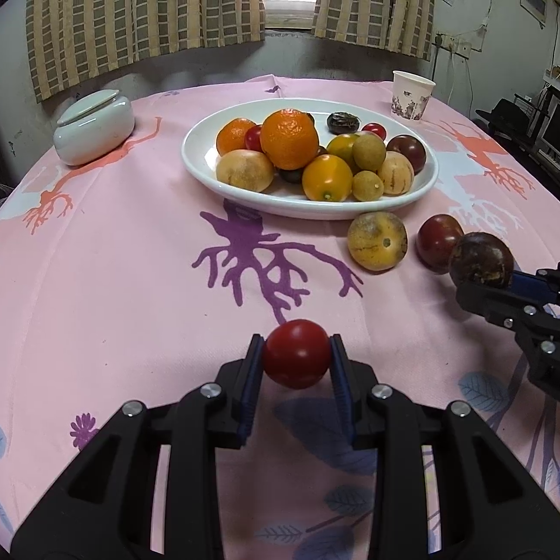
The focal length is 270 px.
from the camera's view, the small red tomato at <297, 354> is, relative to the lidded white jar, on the right.
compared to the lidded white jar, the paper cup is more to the right in this shot.
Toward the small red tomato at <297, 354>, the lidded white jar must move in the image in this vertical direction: down.
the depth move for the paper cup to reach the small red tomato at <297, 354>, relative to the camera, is closer
